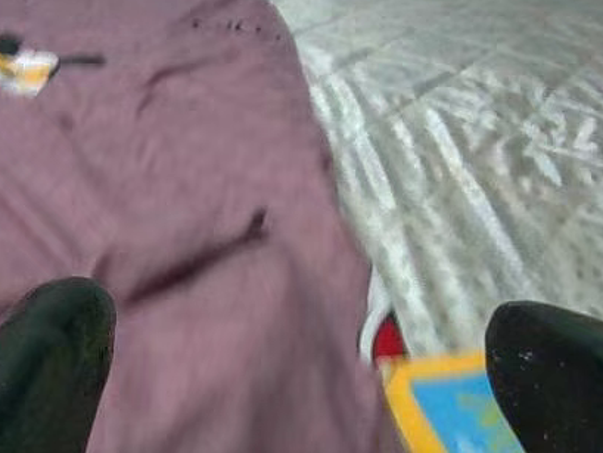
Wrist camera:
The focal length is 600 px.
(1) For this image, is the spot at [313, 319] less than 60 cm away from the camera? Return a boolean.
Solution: true
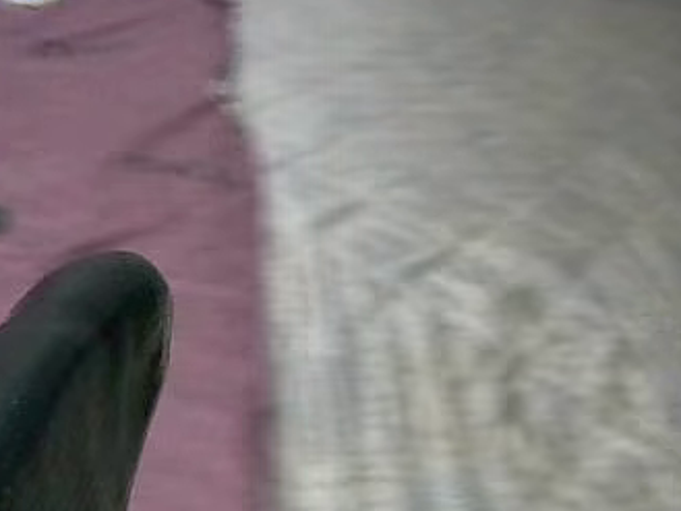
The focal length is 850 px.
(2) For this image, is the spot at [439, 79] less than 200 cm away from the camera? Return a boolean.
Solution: true
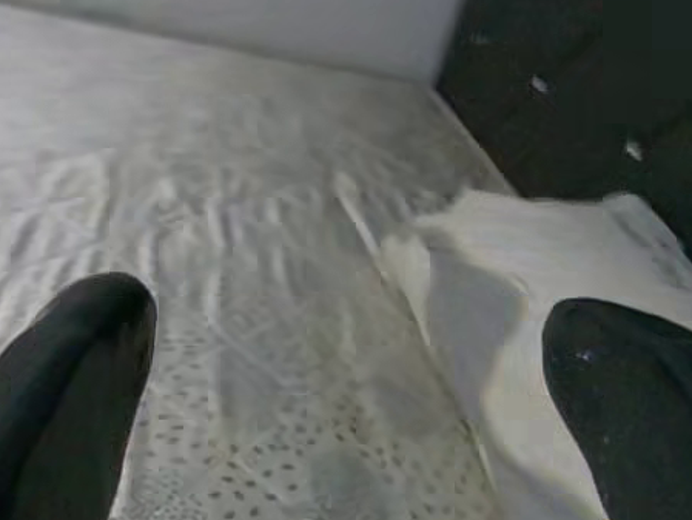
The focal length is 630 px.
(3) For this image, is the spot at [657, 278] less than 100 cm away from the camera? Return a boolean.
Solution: true
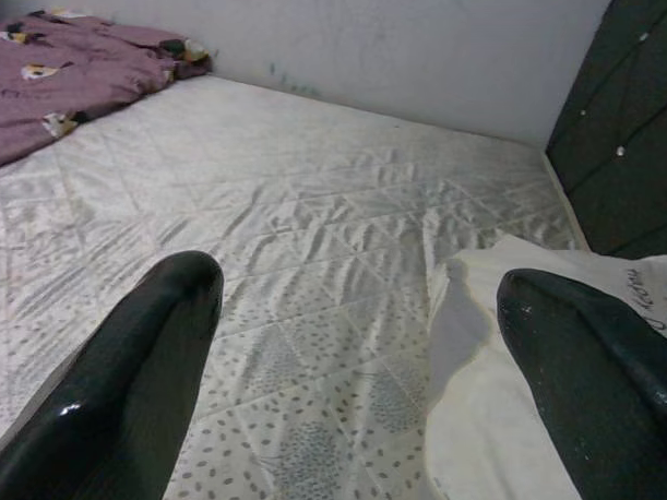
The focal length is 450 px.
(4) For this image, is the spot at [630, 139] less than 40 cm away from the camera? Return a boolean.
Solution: false
